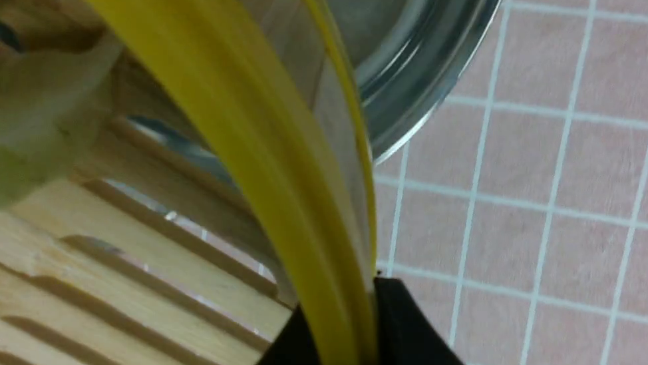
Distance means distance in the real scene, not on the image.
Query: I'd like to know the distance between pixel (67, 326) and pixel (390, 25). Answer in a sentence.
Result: The estimated distance from pixel (390, 25) to pixel (67, 326) is 8 inches.
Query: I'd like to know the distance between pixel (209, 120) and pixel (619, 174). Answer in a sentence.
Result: The estimated distance from pixel (619, 174) to pixel (209, 120) is 11 inches.
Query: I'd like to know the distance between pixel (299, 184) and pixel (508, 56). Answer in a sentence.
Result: The estimated distance from pixel (508, 56) to pixel (299, 184) is 10 inches.
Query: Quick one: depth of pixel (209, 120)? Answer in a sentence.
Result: In camera coordinates, pixel (209, 120) has a depth of 3 inches.
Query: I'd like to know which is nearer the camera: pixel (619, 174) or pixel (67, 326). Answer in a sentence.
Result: Of pixel (619, 174) and pixel (67, 326), the shallower in depth is pixel (67, 326).
